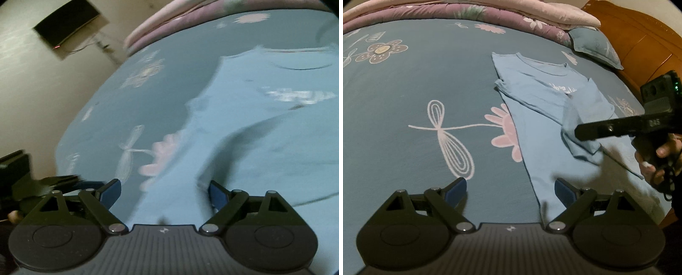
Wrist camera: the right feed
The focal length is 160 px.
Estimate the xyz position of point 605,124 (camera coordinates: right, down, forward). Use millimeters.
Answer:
(96, -19, 139)

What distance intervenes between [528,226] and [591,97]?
1.480 feet

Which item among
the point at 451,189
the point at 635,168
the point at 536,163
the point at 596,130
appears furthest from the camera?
the point at 635,168

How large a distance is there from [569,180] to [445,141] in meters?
0.179

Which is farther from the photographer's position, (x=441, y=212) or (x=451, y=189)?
(x=451, y=189)

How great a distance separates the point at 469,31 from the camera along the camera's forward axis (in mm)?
471

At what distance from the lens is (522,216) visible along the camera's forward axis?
16.7 centimetres

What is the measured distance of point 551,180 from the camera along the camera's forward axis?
205 mm

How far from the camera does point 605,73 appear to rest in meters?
0.718

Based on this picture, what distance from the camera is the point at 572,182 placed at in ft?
0.698

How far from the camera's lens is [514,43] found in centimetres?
50.6

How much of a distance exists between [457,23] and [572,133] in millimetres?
691

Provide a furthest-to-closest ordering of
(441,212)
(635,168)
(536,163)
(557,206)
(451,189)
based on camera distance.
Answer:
(635,168), (536,163), (557,206), (451,189), (441,212)

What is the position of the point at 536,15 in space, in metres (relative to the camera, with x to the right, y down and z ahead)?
(0.144, -0.714, 0.662)

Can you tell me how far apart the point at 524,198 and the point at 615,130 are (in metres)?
0.128

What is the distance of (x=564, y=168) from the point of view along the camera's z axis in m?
0.224

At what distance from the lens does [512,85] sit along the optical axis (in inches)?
12.31

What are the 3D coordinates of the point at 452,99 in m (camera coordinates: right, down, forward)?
(-0.094, -0.072, 0.240)

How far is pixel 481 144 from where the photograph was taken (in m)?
0.207

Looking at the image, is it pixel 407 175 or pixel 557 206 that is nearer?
pixel 407 175

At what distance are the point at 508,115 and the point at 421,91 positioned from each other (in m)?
0.156

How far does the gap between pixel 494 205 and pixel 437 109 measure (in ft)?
0.524

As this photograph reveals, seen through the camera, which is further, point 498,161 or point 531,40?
point 531,40
